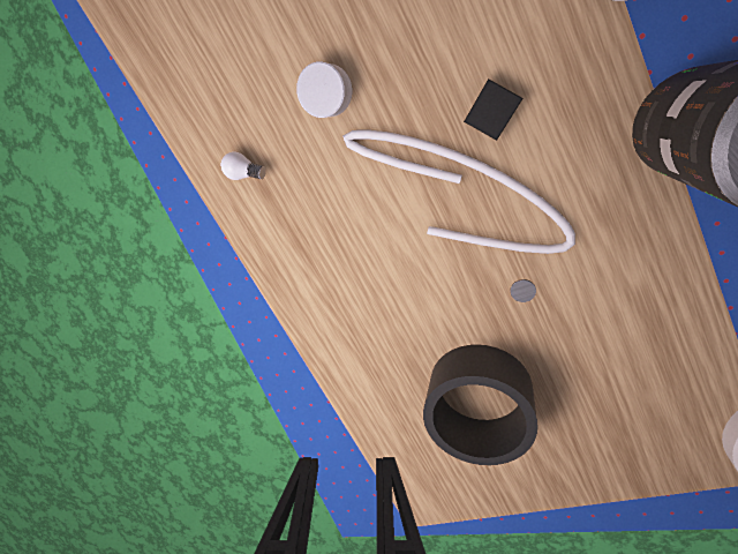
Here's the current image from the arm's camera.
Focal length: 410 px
Estimate how far from the lens the cylinder @ x=324, y=89 is. Measure in centimeters. A rough figure will do.
Answer: roughly 30 cm
Estimate how far from the lens the coin @ x=522, y=290 is. Measure in centimeters. A rough figure will do.
Answer: roughly 34 cm
Estimate how far from the lens the block @ x=492, y=110 is. Measure in centimeters. A rough figure will do.
Answer: roughly 28 cm
Estimate how far from the lens the can @ x=693, y=129 is. Measure in centimeters. A rough figure will do.
Answer: roughly 19 cm
Estimate how far from the lens the bulb @ x=241, y=167 is. Measure in centimeters. A rough figure will do.
Answer: roughly 35 cm
